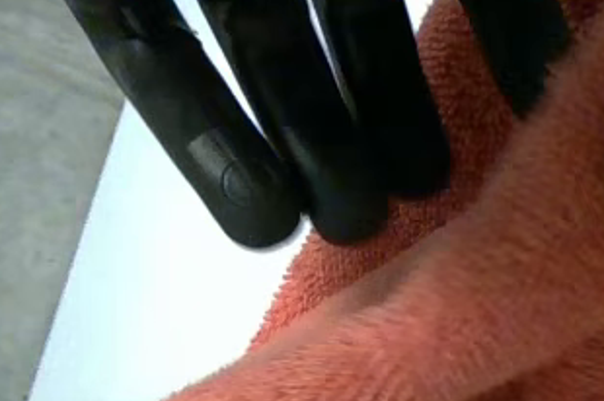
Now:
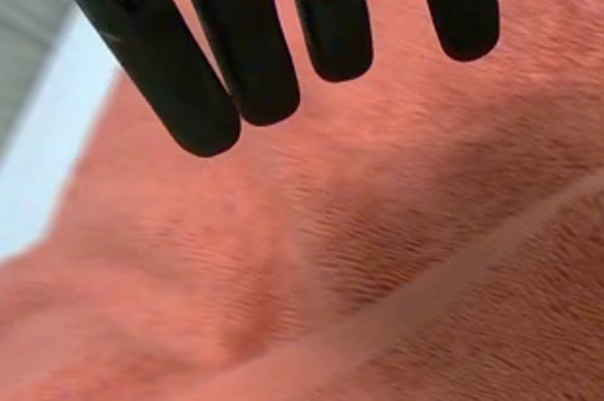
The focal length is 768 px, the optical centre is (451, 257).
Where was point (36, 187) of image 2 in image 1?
[116, 253]
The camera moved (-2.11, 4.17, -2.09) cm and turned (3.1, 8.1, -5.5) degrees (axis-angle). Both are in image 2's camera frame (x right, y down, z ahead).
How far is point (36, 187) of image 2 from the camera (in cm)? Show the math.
Match in image 1: (116, 253)
Lens distortion: small
With the camera's turn undone = (116, 253) rotated by (-3.1, -8.1, 5.5) degrees = (-23, 256)
Parallax in y = 256 - 187 = 69 px
Pixels from centre = 256 - 257 = -1 px
Depth = (focal length * move down - pixels from centre * move ahead) / parallax = (768 * 4.17 - (-1) * (-2.09)) / 69 = (3202.56 - 2.09) / 69 = 3200.47 / 69 = 46.4 cm
